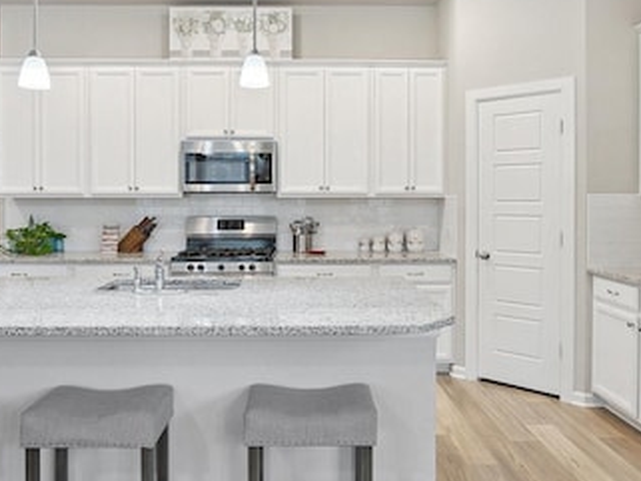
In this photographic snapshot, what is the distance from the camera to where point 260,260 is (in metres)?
4.83

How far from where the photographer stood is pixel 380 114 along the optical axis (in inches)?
197

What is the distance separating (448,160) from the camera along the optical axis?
4995 mm

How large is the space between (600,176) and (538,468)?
6.14ft

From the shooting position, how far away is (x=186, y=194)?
5.14 meters

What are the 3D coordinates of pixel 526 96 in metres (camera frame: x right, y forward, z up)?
(1.38, 4.35, 0.97)

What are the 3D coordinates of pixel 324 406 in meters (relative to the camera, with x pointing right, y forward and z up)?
(0.01, 2.23, -0.55)

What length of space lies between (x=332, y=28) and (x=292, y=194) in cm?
143

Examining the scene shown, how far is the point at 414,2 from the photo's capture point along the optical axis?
17.1ft

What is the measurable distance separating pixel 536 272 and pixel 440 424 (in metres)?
1.24

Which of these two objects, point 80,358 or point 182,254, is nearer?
point 80,358

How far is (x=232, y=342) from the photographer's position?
8.14 feet

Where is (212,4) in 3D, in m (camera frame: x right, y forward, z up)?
(-0.87, 5.22, 1.91)

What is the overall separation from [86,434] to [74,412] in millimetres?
89

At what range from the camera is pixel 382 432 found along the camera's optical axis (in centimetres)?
251

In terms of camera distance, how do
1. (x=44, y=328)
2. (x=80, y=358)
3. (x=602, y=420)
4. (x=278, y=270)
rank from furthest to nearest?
(x=278, y=270) → (x=602, y=420) → (x=80, y=358) → (x=44, y=328)

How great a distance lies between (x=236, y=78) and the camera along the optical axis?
197 inches

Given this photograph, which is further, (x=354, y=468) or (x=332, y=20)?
(x=332, y=20)

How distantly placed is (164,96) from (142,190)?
0.74 meters

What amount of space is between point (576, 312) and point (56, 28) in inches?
177

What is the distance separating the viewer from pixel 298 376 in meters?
2.49

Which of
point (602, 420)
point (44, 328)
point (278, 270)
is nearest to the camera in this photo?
point (44, 328)

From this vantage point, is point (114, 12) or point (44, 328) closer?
point (44, 328)
